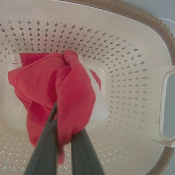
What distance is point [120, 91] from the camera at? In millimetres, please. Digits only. 211
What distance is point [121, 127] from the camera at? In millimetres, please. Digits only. 203
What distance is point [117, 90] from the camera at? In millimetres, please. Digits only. 216
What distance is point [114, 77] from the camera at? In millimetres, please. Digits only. 223
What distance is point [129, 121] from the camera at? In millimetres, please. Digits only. 200
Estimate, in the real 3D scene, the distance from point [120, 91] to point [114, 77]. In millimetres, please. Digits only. 29
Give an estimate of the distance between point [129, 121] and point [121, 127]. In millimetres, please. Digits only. 17
